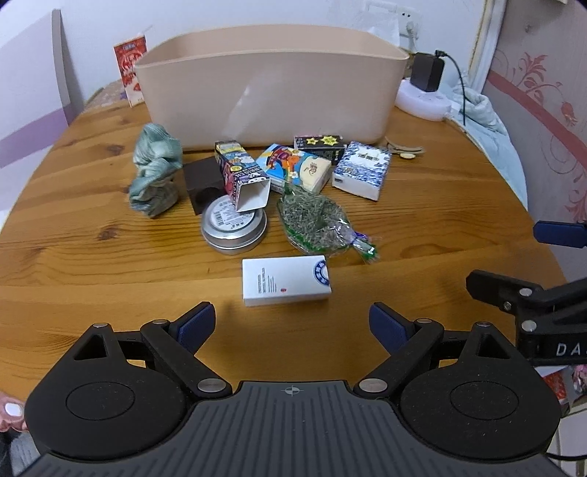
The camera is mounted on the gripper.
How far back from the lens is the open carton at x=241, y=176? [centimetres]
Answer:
Depth: 19.3cm.
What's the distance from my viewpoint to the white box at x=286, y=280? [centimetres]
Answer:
It's about 18.0cm away.
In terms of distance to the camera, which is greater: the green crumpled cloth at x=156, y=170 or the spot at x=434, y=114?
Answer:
It's the spot at x=434, y=114.
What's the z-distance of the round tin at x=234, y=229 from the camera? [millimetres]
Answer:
That's 198mm.
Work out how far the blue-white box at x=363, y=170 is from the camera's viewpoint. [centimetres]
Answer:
Estimated at 24.2cm.
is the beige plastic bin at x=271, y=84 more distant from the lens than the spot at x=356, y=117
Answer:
no
